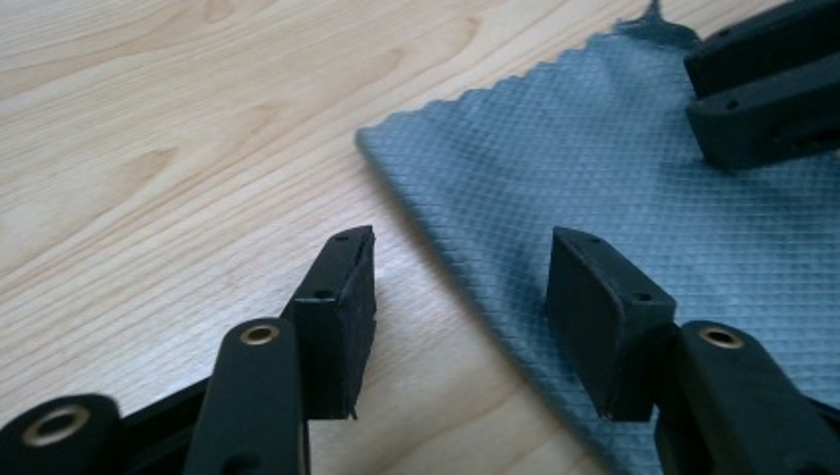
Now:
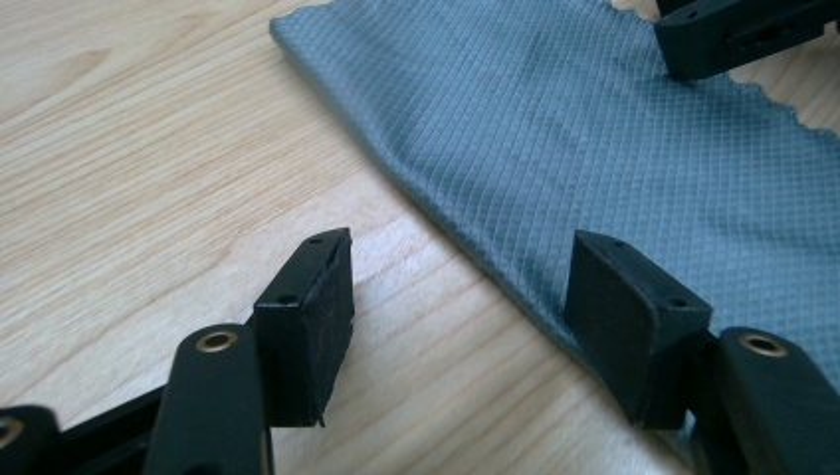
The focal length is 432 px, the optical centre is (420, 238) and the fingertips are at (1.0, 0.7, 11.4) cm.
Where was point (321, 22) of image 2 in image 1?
[417, 135]
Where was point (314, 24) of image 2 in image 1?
[408, 138]
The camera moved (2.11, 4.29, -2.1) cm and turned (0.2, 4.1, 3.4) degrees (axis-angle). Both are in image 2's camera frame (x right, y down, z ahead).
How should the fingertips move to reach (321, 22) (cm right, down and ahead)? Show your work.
Match in image 1: (417, 135)
Lens distortion: small
With the camera's turn undone = (417, 135) rotated by (-0.2, -4.1, -3.4) degrees = (380, 138)
Shift in y = 138 - 22 = 116 px
Pixels from centre = 138 - 238 = -100 px
Depth = (focal length · move down - pixels from centre · move ahead) / shift = (432 · 4.29 - (-100) · (-2.1)) / 116 = (1853.28 - 210) / 116 = 1643.28 / 116 = 14.2 cm
Right of the camera = (x - centre x) · depth / focal length = (321 - 420) · 14.2 / 432 = -3.3 cm
Down from the camera = (y - centre y) · depth / focal length = (22 - 238) · 14.2 / 432 = -7.1 cm
Offset = (right, down, depth) - fingertips = (-3.3, -7.1, 14.2) - (1.0, 0.7, 11.4) = (-4.3, -7.8, 2.8) cm
Is that point where the fingertips would close? no
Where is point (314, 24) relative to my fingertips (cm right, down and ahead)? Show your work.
Match in image 1: (408, 138)
Lens distortion: small
With the camera's turn undone = (408, 138) rotated by (-0.2, -4.1, -3.4) degrees = (371, 141)
Shift in y = 141 - 24 = 117 px
Pixels from centre = 141 - 238 = -97 px
Depth = (focal length · move down - pixels from centre · move ahead) / shift = (432 · 4.29 - (-97) · (-2.1)) / 117 = (1853.28 - 203.7) / 117 = 1649.58 / 117 = 14.1 cm
Right of the camera = (x - centre x) · depth / focal length = (314 - 420) · 14.1 / 432 = -3.5 cm
Down from the camera = (y - centre y) · depth / focal length = (24 - 238) · 14.1 / 432 = -7.0 cm
Offset = (right, down, depth) - fingertips = (-3.5, -7.0, 14.1) - (1.0, 0.7, 11.4) = (-4.5, -7.7, 2.7) cm
Is that point where the fingertips would close? no
